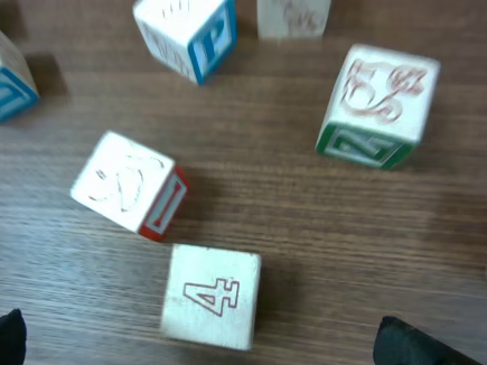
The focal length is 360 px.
If the bird cube seen at (x=384, y=90) is the target, is a leftward correction in the camera view the wrong move?
[1] no [2] yes
[2] yes
Would you need to subtract from the bird cube seen at (x=384, y=90)'s x-coordinate to reach the centre's x?
[1] yes [2] no
[1] yes
